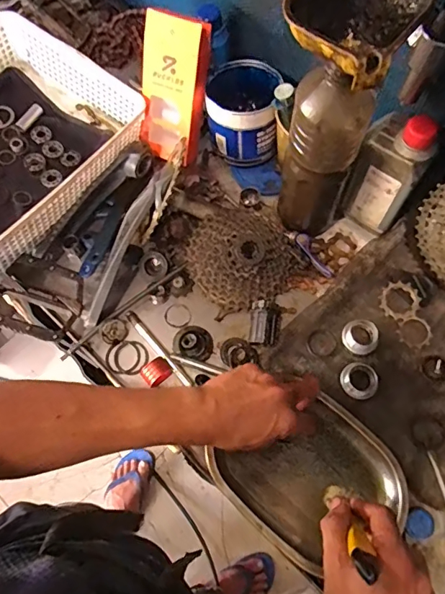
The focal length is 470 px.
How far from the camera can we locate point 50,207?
1.858 ft

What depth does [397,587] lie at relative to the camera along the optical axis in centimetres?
36.5

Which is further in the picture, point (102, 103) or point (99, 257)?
point (102, 103)

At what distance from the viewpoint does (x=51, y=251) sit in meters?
0.61

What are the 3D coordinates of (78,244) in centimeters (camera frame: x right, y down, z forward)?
(-19.1, -6.9, 61.6)

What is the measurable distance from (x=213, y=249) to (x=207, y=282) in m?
0.04

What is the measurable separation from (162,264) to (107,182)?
139mm

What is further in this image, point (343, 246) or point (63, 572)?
point (343, 246)

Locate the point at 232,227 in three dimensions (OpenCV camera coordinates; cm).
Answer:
(1.3, -8.6, 57.7)

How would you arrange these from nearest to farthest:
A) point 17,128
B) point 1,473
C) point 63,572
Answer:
1. point 63,572
2. point 1,473
3. point 17,128

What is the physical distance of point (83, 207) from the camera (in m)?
0.62

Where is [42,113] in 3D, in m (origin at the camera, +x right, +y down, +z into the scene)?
(-0.258, -0.264, 0.669)

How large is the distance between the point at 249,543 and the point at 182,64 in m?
1.18

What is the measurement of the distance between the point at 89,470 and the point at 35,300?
91.9 centimetres

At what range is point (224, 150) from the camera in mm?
640

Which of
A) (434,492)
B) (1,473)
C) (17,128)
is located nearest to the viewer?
(1,473)

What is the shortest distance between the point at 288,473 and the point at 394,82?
1.499ft

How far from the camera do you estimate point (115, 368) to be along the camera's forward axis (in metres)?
0.58

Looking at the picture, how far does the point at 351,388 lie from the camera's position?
558 mm

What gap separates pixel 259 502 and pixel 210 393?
0.17m

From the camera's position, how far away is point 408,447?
0.53m

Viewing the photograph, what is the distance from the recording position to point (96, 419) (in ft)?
1.33

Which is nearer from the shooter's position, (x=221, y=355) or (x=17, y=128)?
(x=221, y=355)
